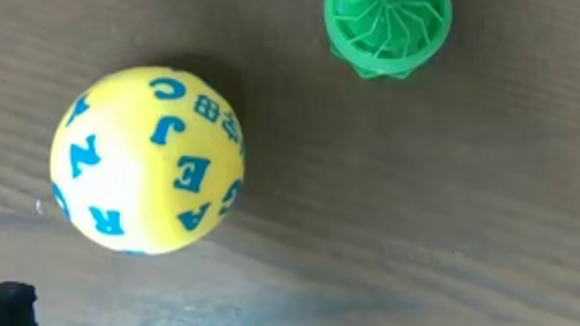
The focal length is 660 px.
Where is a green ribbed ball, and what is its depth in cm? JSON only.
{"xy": [388, 11], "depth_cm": 26.1}
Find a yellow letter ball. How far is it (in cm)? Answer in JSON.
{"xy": [149, 158], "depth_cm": 20.5}
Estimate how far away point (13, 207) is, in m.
0.259
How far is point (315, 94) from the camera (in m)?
0.280
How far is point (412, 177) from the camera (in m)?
0.275
